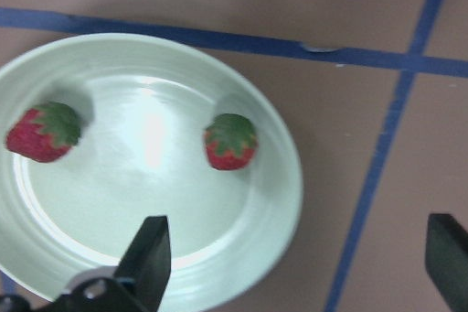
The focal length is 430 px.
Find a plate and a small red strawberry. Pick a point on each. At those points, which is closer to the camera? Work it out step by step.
Plate: at (54, 220), depth ≈ 27.2 cm
Small red strawberry: at (44, 134), depth ≈ 21.7 cm
Compare the depths: 21.7 < 27.2
Closer to the camera: small red strawberry
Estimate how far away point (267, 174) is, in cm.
25.5
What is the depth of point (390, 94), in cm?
24.9
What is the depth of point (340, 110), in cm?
25.3
